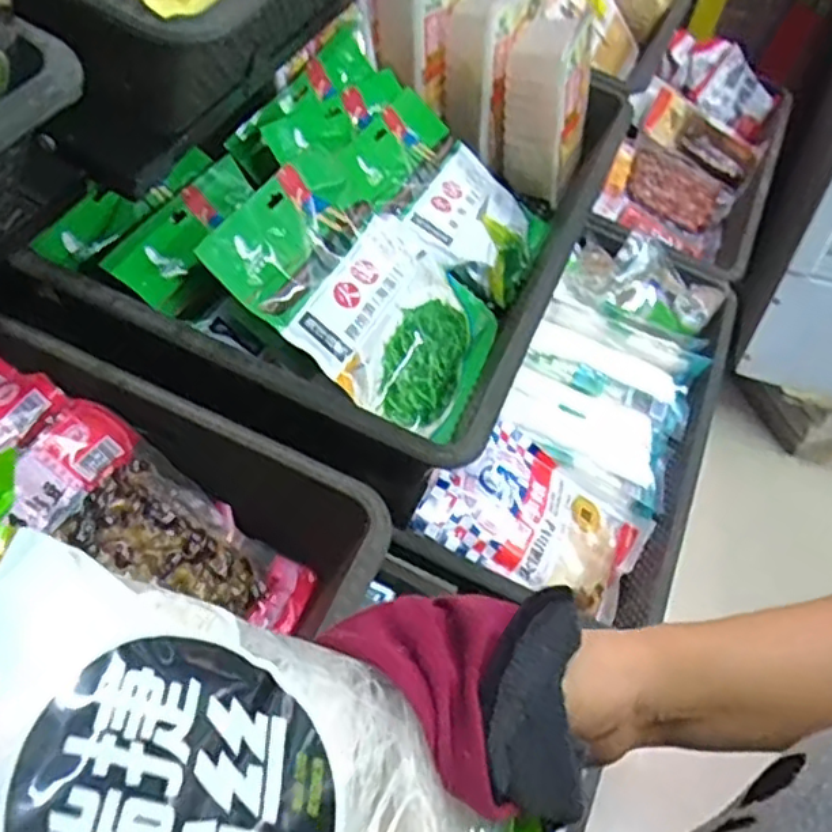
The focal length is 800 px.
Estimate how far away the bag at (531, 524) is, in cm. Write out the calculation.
Edges: (435, 471), (631, 570)
Actual size ≈ 22.9 cm
Apparent size = √((631 - 435)² + (570 - 471)²) = 220 px
Depth = focal length × actual size / apparent size = 800 × 22.9 / 220 = 83.3 cm
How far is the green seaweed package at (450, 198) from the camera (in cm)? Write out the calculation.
Edges: (375, 119), (528, 272)
Actual size ≈ 21.6 cm
Apparent size = √((528 - 375)² + (272 - 119)²) = 216 px
Depth = focal length × actual size / apparent size = 800 × 21.6 / 216 = 80.0 cm
